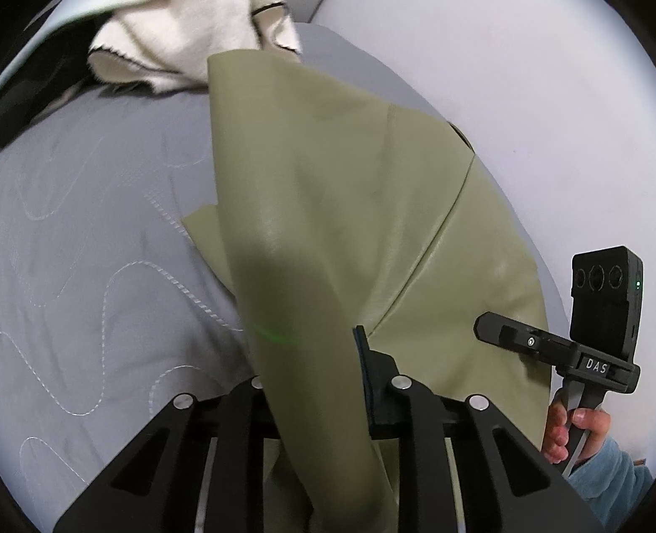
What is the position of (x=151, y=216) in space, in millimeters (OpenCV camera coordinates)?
(-131, -38, 157)

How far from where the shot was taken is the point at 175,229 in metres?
0.161

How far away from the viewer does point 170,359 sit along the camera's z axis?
0.407 ft

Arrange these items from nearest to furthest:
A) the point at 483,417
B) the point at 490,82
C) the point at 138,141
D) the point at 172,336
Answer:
the point at 483,417 → the point at 172,336 → the point at 138,141 → the point at 490,82

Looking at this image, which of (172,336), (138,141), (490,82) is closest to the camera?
(172,336)

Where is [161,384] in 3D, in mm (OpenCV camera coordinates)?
(-97, 68, 115)

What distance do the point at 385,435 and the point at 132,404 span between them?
13.8cm

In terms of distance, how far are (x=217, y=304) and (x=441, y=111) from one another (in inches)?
28.32

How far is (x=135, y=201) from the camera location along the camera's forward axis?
0.156 m

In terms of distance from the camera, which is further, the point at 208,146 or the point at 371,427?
the point at 208,146

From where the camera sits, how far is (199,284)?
15.5 cm

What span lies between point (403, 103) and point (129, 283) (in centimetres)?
60.5

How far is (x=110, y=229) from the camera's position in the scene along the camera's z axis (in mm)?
141

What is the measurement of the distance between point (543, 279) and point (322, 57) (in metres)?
0.731

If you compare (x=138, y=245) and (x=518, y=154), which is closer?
(x=138, y=245)

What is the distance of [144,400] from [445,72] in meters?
0.832

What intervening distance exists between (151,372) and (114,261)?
0.267 feet

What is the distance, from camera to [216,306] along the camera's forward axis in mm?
156

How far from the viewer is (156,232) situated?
0.154m

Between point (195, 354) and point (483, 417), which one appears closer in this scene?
point (483, 417)

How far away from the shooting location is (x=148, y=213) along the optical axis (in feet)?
0.513

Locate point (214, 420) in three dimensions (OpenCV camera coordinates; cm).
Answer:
(-3.4, 4.6, 6.1)

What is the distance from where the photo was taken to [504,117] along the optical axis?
17.67 inches
